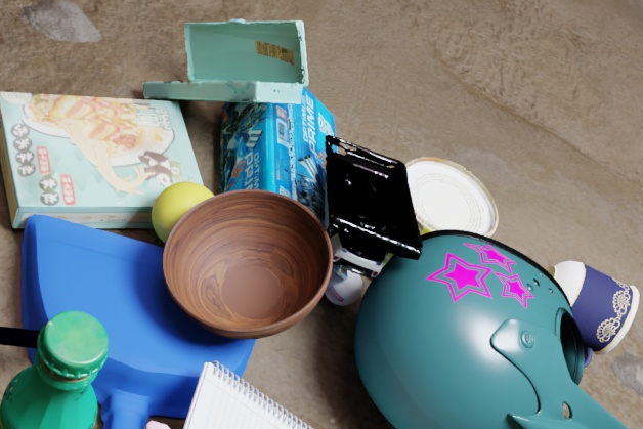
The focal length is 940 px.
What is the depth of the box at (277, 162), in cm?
99.6
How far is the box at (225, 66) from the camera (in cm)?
97.9
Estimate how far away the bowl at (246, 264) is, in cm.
83.6
